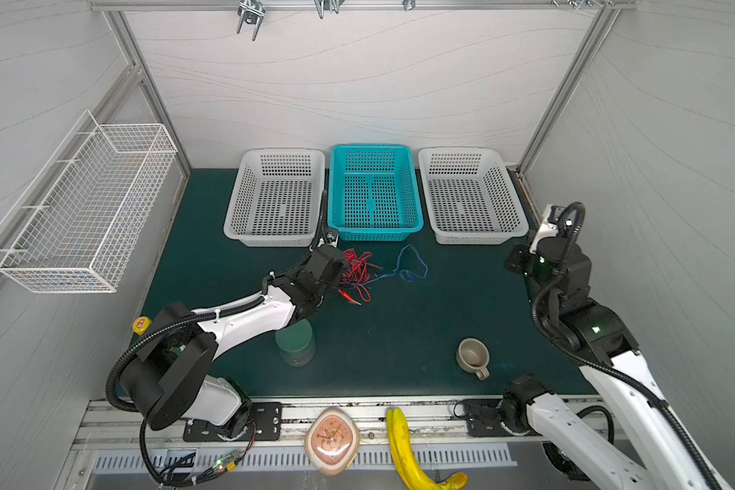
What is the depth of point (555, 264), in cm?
50.0
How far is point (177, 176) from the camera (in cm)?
124.4
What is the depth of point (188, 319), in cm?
47.3
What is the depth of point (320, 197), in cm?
106.8
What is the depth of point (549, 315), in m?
0.513
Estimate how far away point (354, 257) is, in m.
0.910
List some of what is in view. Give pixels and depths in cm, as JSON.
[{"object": "yellow banana", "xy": [399, 442], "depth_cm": 67.9}, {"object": "beige ceramic mug", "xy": [473, 354], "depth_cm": 84.1}, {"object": "pink round toy dish", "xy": [333, 441], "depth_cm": 70.5}]
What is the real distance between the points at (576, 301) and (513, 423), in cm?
33.7
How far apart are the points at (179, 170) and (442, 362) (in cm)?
103.4
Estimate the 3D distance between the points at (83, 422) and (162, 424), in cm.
51.0
